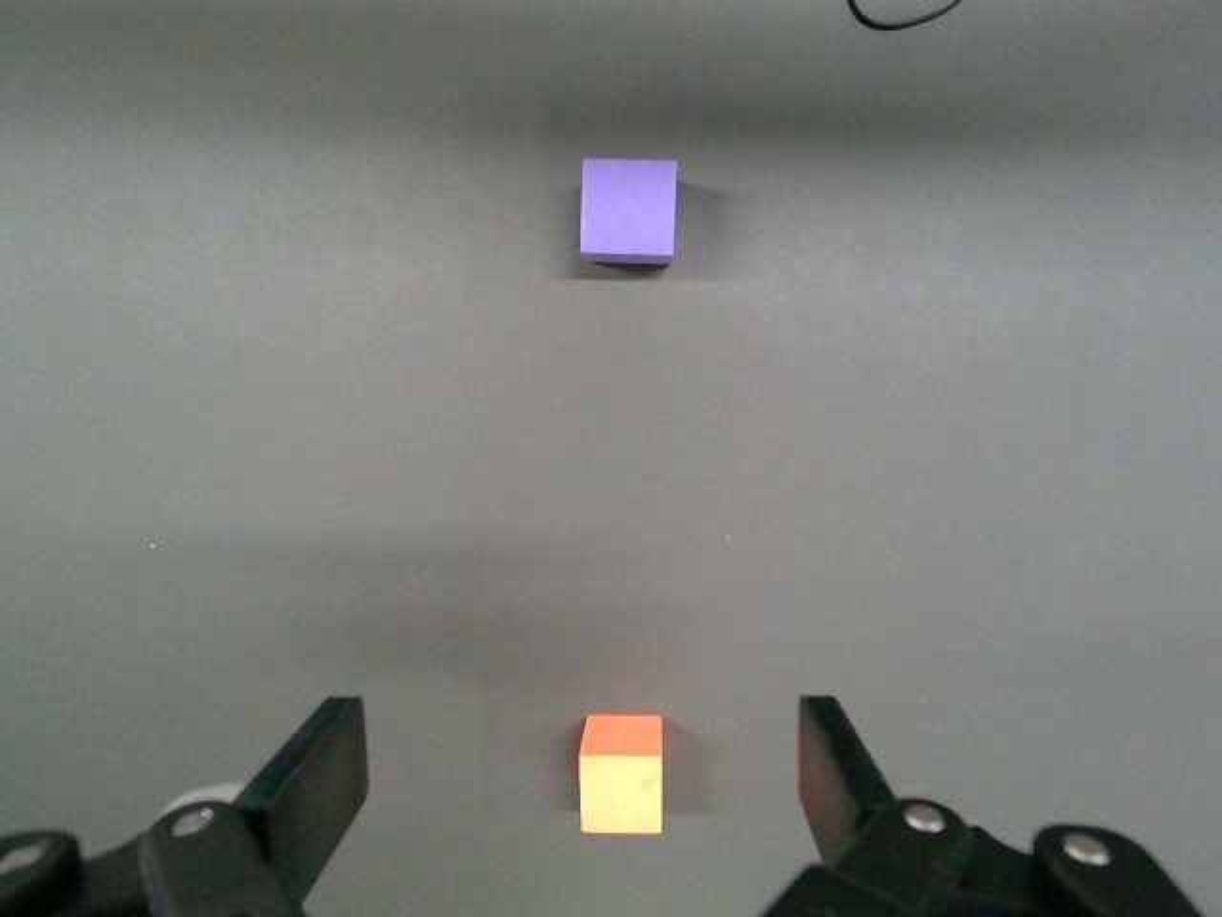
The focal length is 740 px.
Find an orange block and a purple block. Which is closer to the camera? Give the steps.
Orange block: pixel (621, 744), depth ~ 55.9 cm
Purple block: pixel (631, 195), depth ~ 47.5 cm
Comparison: 47.5 < 55.9
Answer: purple block
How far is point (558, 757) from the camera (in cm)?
60.2
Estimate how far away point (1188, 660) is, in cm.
55.6
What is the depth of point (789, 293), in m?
0.534
